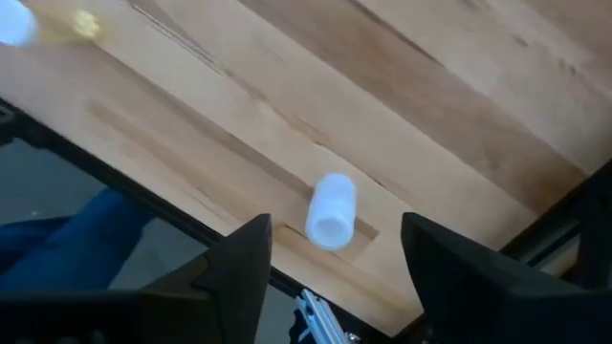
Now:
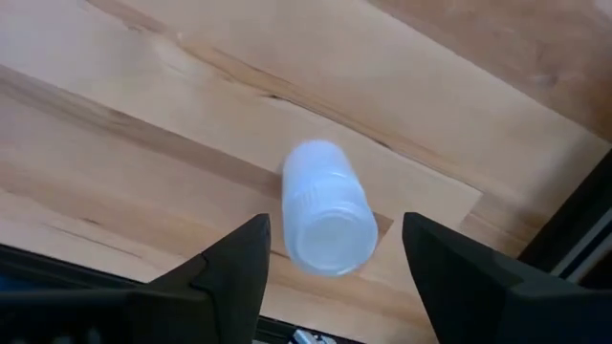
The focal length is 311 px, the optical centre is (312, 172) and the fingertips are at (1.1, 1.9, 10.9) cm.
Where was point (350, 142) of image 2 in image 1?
[358, 178]
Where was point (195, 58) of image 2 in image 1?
[278, 115]
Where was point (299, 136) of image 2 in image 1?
[329, 168]
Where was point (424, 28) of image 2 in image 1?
[413, 122]
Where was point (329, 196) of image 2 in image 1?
[332, 207]
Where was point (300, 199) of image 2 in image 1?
[319, 205]
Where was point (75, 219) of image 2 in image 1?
[194, 188]
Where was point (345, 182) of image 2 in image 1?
[344, 201]
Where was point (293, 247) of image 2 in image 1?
[309, 231]
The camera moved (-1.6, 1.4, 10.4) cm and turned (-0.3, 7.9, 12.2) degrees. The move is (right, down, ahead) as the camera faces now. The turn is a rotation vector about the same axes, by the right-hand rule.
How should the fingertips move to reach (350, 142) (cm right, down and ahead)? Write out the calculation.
Match in image 1: (358, 178)
Lens distortion: small
With the camera's turn undone = (358, 178) rotated by (0.3, -7.9, -12.2) degrees = (315, 171)
Shift in x = 315 - 350 = -35 px
Pixels from centre = 315 - 312 = 3 px
Depth = (focal length · move right - pixels from centre · move ahead) / shift = (311 · (-1.6) - 3 · 10.4) / (-35) = (-497.6 - 31.2) / (-35) = -528.8 / (-35) = 15.1 cm
Right of the camera = (x - centre x) · depth / focal length = (350 - 312) · 15.1 / 311 = 1.8 cm
Down from the camera = (y - centre y) · depth / focal length = (142 - 172) · 15.1 / 311 = -1.5 cm
From the fingertips = (right, down, depth) - fingertips = (1.8, -1.5, 15.1) - (1.1, 1.9, 10.9) = (0.7, -3.4, 4.2) cm
Between the fingers? no
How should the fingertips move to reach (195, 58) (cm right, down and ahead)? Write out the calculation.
Match in image 1: (278, 115)
Lens distortion: small
With the camera's turn undone = (278, 115) rotated by (0.3, -7.9, -12.2) degrees = (222, 125)
Shift in y = 125 - 58 = 67 px
Pixels from centre = 125 - 172 = -47 px
Depth = (focal length · move down - pixels from centre · move ahead) / shift = (311 · 1.4 - (-47) · 10.4) / 67 = (435.4 - (-488.8)) / 67 = 924.2 / 67 = 13.8 cm
Right of the camera = (x - centre x) · depth / focal length = (195 - 312) · 13.8 / 311 = -5.2 cm
Down from the camera = (y - centre y) · depth / focal length = (58 - 172) · 13.8 / 311 = -5.1 cm
From the fingertips = (right, down, depth) - fingertips = (-5.2, -5.1, 13.8) - (1.1, 1.9, 10.9) = (-6.3, -7.0, 2.9) cm
Between the fingers? no
